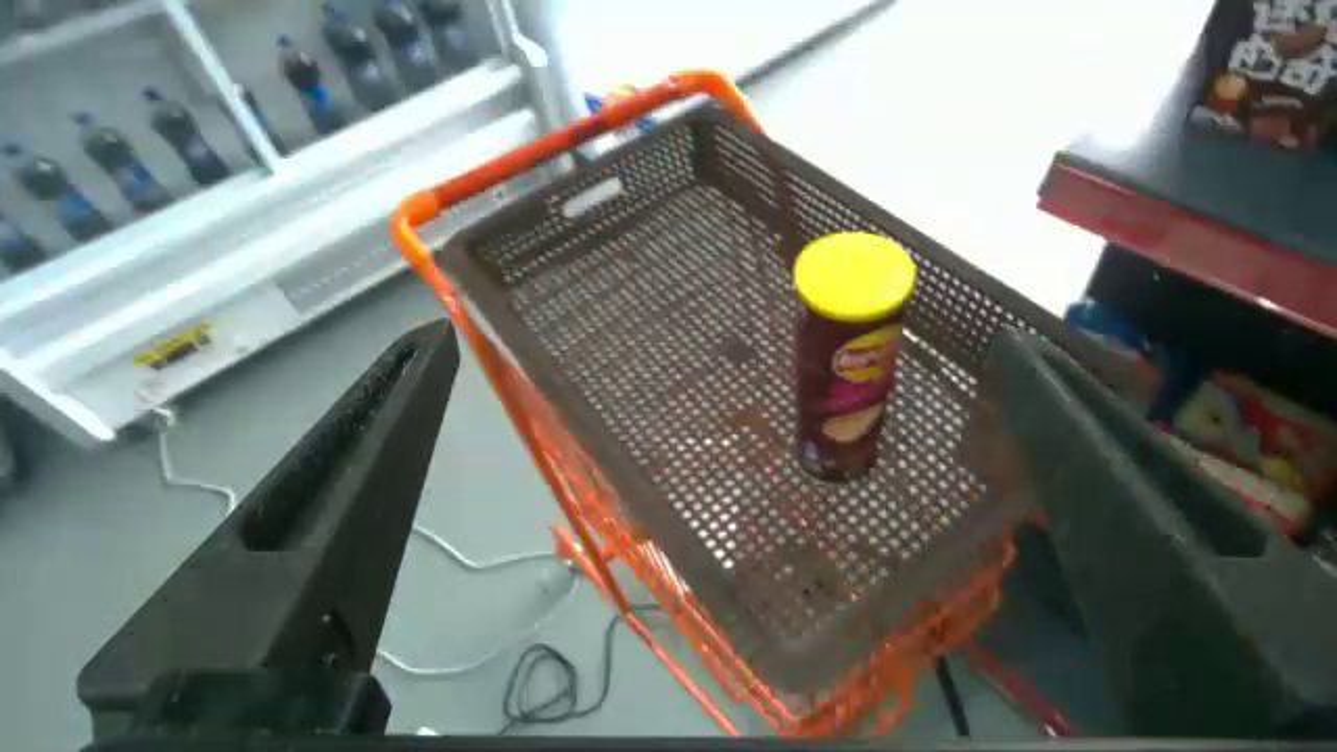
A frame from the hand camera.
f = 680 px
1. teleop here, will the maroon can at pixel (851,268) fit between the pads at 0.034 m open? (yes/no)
No
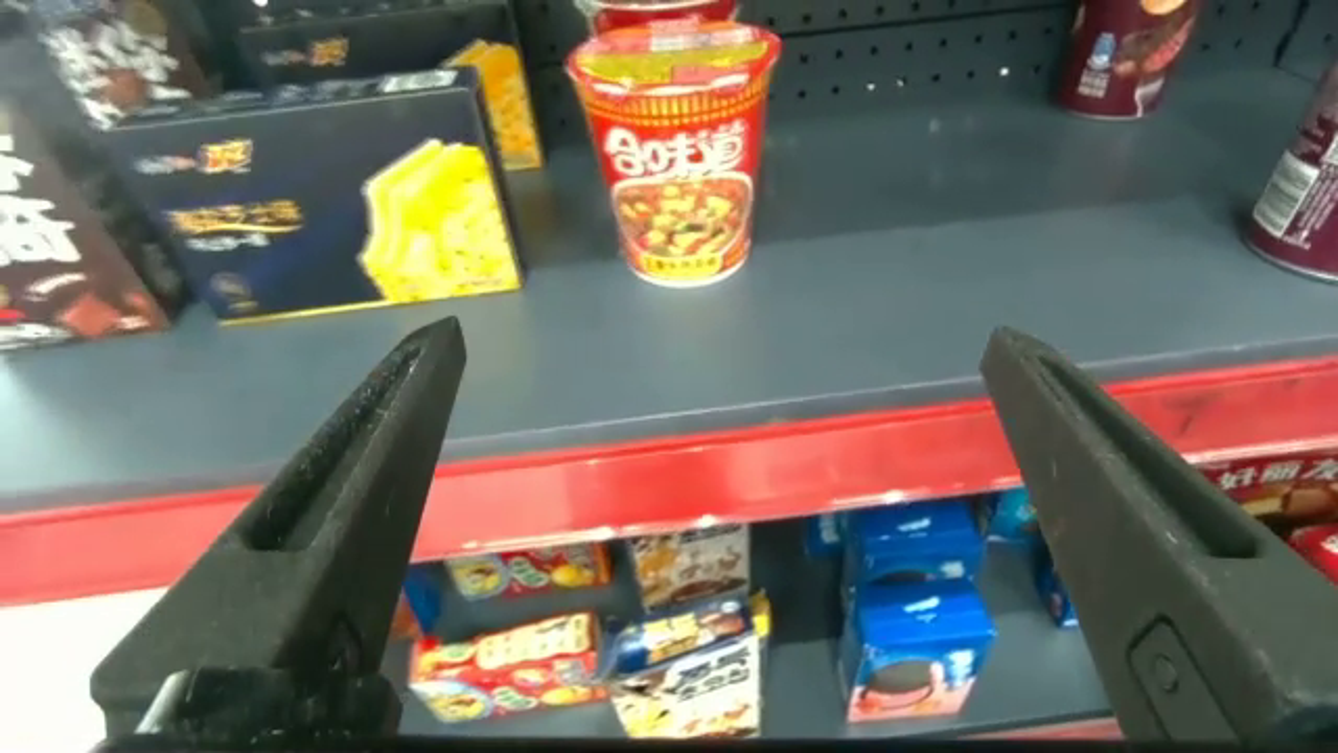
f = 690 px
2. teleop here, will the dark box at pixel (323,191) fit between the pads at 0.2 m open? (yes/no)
Yes
